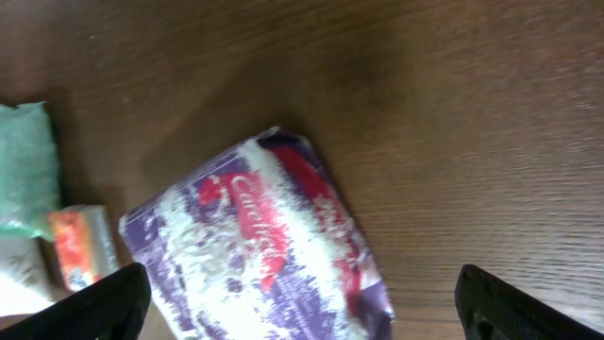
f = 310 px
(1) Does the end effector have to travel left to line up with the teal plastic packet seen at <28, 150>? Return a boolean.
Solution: true
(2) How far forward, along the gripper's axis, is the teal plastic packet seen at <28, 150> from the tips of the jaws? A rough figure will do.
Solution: about 16 cm
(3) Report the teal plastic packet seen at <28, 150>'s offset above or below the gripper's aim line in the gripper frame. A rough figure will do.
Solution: 2 cm down
